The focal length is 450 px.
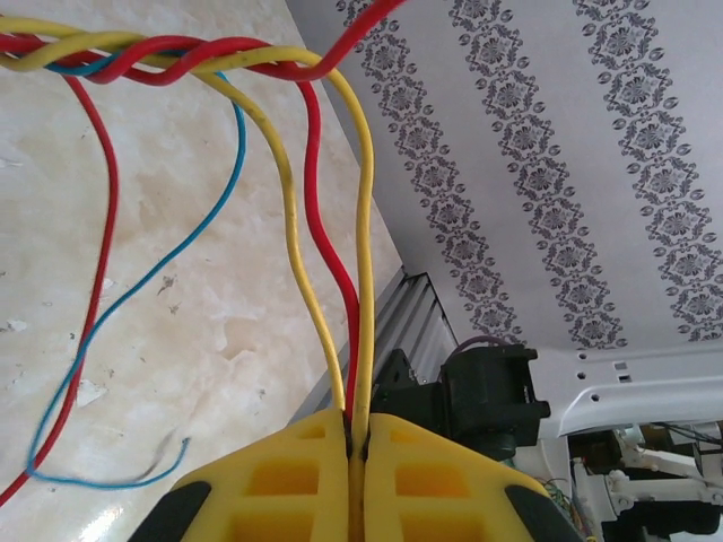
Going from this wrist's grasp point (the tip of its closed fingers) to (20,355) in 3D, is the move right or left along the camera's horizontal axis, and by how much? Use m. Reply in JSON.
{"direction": "left", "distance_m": 0.144}

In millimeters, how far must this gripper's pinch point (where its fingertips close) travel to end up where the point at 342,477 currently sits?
28

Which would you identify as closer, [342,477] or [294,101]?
[342,477]

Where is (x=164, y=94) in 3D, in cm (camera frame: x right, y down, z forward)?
(-13.6, -12.9, 31.6)

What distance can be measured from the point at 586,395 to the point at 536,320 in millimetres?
349

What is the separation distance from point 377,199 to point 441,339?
0.234 meters

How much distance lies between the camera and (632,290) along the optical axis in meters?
0.614

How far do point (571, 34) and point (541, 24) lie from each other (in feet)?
0.122

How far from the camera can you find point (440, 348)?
2.140 ft

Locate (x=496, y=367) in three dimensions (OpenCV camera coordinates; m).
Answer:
(0.119, 0.077, 0.369)

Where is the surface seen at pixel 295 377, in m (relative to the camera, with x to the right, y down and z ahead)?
(-0.045, 0.080, 0.346)

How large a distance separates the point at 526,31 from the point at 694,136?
237mm

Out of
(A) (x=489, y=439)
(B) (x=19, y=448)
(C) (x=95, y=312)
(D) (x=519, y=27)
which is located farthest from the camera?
(D) (x=519, y=27)

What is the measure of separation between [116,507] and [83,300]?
0.326 feet

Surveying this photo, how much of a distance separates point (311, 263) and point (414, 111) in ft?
1.070

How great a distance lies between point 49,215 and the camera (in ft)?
0.716

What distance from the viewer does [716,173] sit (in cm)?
53.3

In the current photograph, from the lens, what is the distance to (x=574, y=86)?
55.0 cm

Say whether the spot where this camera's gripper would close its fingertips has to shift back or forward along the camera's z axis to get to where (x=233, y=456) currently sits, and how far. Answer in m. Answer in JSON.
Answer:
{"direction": "back", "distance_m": 0.021}

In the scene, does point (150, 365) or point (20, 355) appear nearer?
point (20, 355)

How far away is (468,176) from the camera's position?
0.632m

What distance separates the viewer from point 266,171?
1.308 ft

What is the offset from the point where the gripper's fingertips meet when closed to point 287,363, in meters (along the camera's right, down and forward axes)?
(-0.052, 0.034, 0.249)

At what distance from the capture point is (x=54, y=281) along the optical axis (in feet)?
0.690

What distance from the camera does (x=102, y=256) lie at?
0.775 ft

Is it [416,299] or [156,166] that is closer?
[156,166]

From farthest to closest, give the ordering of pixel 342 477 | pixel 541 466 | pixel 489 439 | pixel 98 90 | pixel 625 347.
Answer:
pixel 541 466, pixel 625 347, pixel 489 439, pixel 98 90, pixel 342 477
